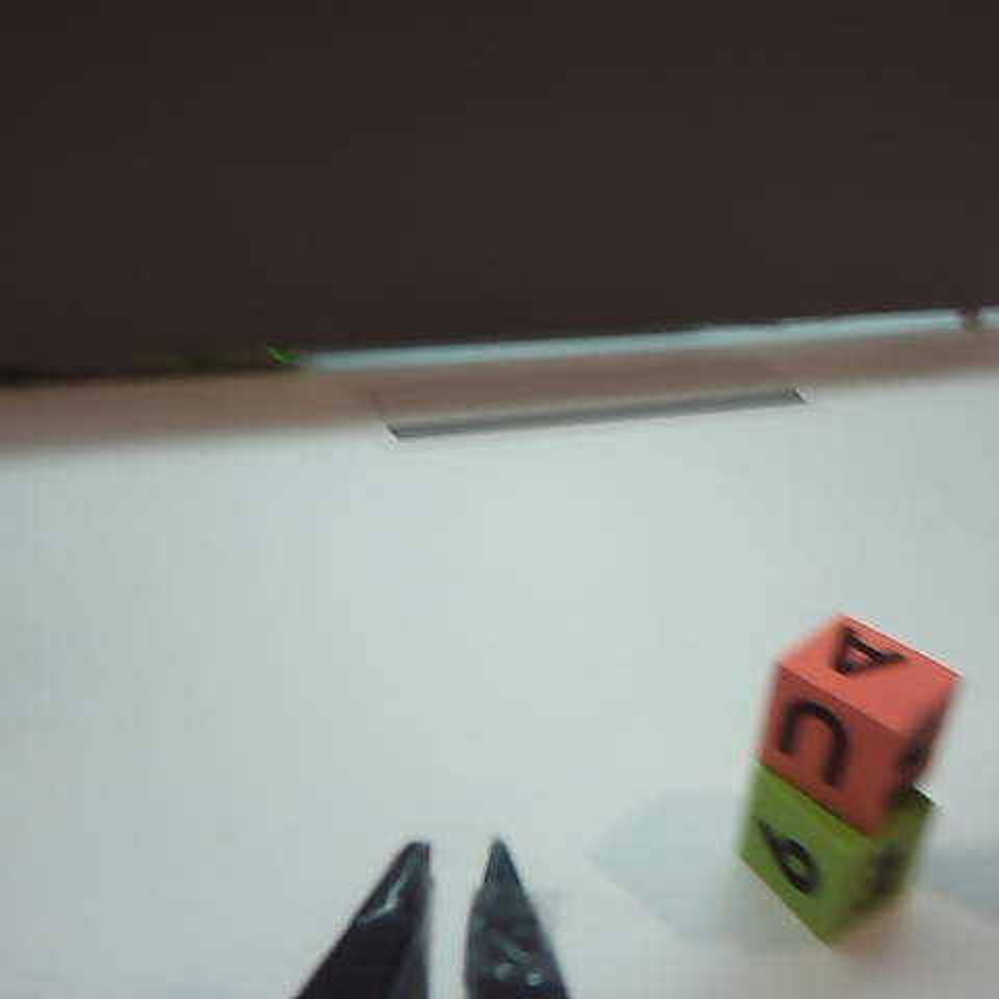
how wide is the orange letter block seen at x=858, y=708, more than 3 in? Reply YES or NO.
NO.
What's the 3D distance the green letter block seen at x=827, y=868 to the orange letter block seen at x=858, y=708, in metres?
About 0.068 m apart.
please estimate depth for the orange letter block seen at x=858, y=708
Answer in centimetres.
Maybe 33.8 cm.
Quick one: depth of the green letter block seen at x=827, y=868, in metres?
Estimated at 0.358 m.
